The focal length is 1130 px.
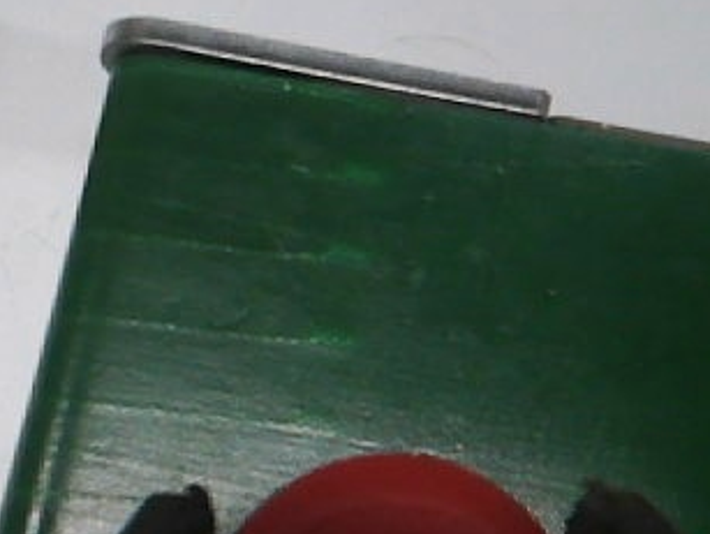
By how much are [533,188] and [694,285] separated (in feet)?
0.108

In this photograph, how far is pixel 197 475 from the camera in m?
0.185

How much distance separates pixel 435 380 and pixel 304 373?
2.2 centimetres

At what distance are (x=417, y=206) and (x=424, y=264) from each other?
1.1 centimetres

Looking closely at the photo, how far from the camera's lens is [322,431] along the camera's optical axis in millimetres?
188

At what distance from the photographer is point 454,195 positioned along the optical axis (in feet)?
0.656

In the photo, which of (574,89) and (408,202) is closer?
(408,202)

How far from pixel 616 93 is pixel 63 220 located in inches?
5.42

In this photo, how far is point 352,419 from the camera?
189 millimetres

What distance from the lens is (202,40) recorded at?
8.04 inches

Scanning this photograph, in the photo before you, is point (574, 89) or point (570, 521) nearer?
point (570, 521)

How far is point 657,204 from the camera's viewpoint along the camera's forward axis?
7.91 inches

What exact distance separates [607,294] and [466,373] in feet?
0.094

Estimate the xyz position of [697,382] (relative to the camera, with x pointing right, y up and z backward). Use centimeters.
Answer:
(5.9, -2.0, -19.3)

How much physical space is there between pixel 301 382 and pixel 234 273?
2.2 cm

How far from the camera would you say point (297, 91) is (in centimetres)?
20.3

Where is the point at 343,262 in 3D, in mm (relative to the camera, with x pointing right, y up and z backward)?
(-2, 1, -196)

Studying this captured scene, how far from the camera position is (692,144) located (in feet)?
0.673

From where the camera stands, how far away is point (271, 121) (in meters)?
0.202

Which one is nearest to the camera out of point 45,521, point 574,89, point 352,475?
point 352,475

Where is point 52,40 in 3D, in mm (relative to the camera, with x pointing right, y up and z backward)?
(-73, 55, -280)

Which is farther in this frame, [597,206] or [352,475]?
[597,206]

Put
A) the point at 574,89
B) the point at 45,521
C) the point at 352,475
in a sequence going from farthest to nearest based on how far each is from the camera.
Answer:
the point at 574,89 > the point at 45,521 > the point at 352,475
